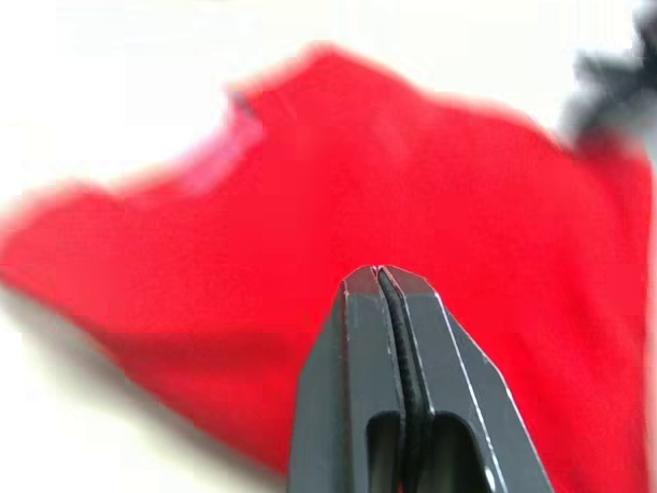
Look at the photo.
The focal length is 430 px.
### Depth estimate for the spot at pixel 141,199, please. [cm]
19.9

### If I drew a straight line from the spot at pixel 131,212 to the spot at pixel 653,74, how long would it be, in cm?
32.0

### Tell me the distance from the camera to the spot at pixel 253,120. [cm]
26.1

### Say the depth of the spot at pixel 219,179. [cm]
21.6

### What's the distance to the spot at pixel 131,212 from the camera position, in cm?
19.2

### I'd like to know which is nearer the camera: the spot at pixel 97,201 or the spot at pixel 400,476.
spot at pixel 400,476

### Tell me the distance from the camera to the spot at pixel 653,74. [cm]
26.5

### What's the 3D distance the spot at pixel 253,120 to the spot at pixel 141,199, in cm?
9.3

